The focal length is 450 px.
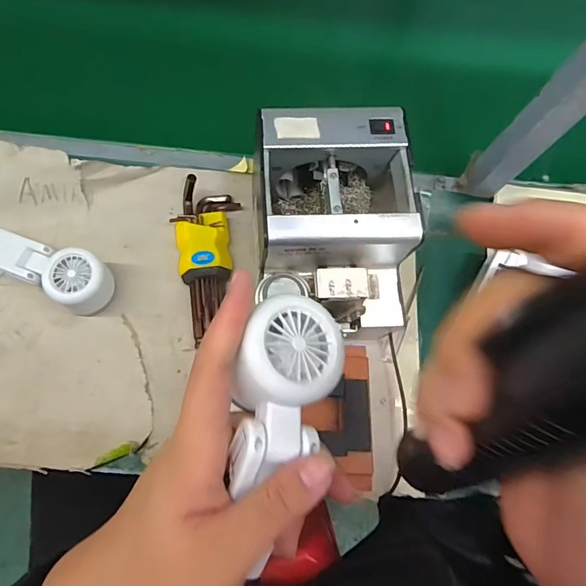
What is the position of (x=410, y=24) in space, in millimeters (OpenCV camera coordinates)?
(197, -455, 753)

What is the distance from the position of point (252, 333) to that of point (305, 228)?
152 mm

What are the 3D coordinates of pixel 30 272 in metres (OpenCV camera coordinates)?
(-0.260, -0.020, 0.420)

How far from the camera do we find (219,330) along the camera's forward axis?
8.25 inches

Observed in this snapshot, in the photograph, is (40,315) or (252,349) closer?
(252,349)

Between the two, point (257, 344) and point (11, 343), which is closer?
point (257, 344)

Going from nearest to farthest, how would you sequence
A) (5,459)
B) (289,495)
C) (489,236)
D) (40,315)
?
1. (489,236)
2. (289,495)
3. (5,459)
4. (40,315)

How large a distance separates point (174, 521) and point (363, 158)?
321 millimetres

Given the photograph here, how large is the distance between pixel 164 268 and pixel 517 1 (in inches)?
27.19

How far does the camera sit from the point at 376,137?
372 mm

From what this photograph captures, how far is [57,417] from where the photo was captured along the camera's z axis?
16.51 inches

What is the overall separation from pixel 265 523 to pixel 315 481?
0.029m

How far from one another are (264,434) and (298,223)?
7.01 inches

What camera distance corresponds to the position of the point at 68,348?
1.445ft

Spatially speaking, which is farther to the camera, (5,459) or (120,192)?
(120,192)

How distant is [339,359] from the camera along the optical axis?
0.234 metres

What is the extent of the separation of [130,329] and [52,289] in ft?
0.275

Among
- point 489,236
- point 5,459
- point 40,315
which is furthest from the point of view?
point 40,315

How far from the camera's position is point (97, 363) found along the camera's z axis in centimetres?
43.7

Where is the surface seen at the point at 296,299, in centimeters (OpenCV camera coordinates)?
(0.1, 0.3, 23.2)

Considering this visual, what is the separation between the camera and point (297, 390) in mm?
219

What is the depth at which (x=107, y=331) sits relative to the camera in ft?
1.456

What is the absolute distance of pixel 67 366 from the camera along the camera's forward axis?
435mm
